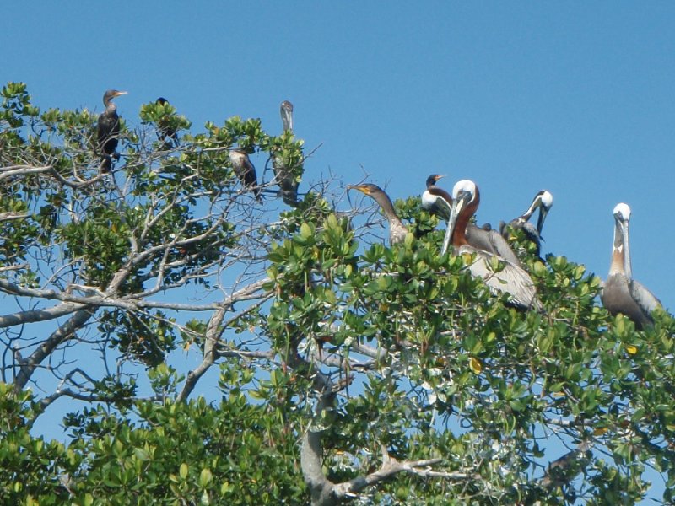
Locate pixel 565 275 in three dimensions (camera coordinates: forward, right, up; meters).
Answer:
(11.76, 1.32, -0.13)

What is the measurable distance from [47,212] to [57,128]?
94cm

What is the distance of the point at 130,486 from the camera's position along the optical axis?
10516 millimetres

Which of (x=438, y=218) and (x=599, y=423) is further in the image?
(x=438, y=218)

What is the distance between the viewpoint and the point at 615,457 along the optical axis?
10.7m

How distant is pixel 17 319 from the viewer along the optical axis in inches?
631

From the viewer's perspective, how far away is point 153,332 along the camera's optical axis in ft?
58.9

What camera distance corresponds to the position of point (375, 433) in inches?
432

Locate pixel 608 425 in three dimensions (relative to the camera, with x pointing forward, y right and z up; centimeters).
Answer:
(1064, 142, -90)

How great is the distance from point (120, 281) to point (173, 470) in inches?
234

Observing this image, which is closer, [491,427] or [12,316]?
[491,427]

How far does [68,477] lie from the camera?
1140 cm

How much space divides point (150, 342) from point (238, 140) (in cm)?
201

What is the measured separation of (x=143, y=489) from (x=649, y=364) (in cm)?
283

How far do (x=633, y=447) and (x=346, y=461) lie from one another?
1.93 meters

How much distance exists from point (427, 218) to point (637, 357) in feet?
23.3

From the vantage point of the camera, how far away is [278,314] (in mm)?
10359

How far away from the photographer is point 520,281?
13.7m

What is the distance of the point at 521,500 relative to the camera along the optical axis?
10.6m

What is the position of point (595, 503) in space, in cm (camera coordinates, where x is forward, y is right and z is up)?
(1102, 140, -136)
